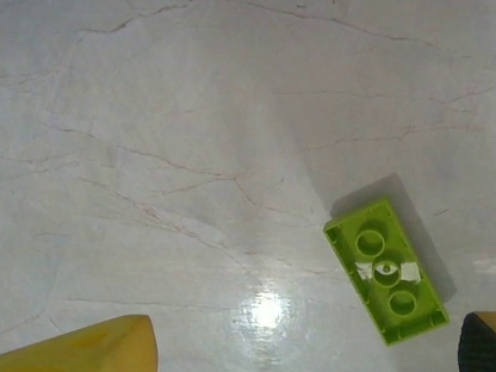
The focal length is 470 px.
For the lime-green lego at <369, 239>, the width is 0.03 m.
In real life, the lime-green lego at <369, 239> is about 0.06 m long.
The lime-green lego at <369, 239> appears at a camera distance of 0.21 m.
